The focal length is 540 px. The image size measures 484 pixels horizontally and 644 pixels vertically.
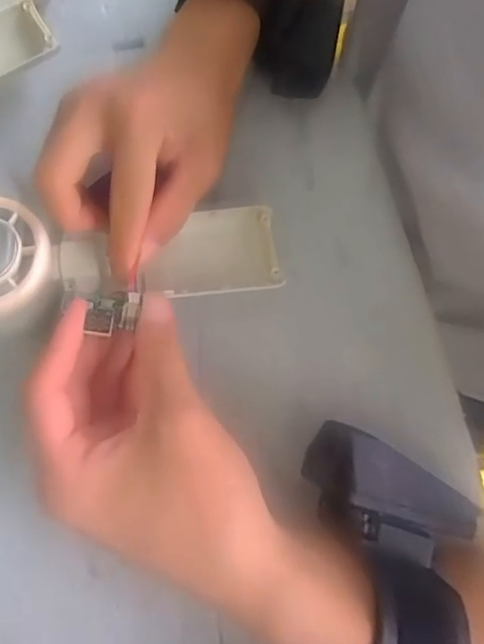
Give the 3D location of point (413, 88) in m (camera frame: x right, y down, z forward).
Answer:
(0.089, -0.128, 0.286)

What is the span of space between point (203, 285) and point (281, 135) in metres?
0.109

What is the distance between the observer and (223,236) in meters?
0.271

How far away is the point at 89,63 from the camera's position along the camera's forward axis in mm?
289

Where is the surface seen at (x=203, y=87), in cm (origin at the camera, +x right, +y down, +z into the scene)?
(-1.8, -11.0, 23.2)

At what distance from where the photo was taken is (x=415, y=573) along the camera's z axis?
254 mm

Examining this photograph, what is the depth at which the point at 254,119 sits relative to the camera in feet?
0.998

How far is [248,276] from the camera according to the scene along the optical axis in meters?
0.271

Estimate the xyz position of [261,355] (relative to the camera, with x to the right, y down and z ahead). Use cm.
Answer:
(0.7, 1.1, 29.8)

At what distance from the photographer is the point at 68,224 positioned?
0.228 meters

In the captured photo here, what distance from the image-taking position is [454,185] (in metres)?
0.282

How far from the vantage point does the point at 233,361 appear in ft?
0.963

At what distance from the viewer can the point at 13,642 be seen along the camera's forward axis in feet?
0.836

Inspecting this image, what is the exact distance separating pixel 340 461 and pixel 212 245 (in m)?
0.109
